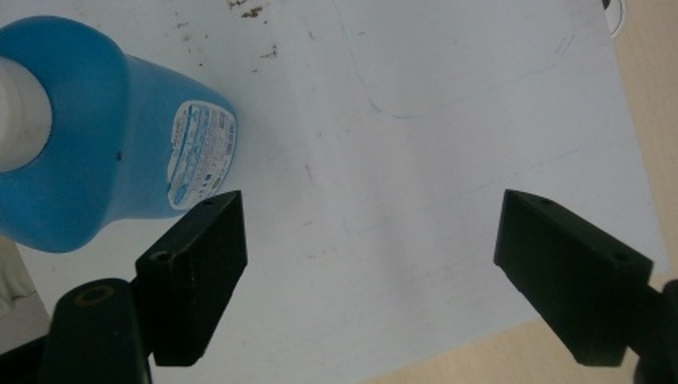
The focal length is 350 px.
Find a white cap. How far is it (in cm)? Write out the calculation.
Pixel: (24, 101)
Edge pixels: (26, 69), (26, 164)
Span in the image = 164 - 69 = 95 px
Physical span: about 2.6 cm
Depth = focal length * physical span / span in the image = 350 * 2.6 / 95 = 9.6 cm
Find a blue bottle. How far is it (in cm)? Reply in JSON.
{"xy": [119, 130], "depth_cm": 11.4}
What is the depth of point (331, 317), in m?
0.284
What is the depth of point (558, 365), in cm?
30.2
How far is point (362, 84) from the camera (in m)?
0.268
